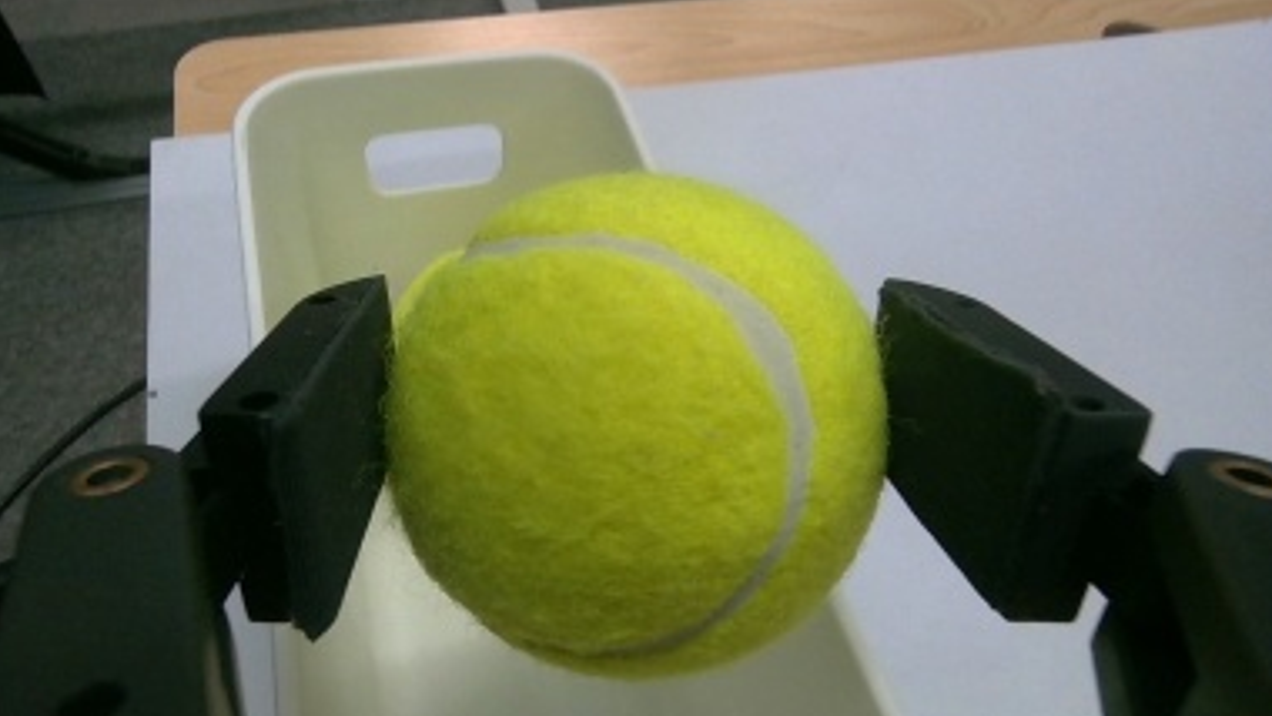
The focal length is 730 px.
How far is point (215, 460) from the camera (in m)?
0.08
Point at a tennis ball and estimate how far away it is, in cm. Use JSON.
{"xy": [637, 399], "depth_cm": 8.3}
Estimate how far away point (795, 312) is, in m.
0.09
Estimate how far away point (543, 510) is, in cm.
8.7
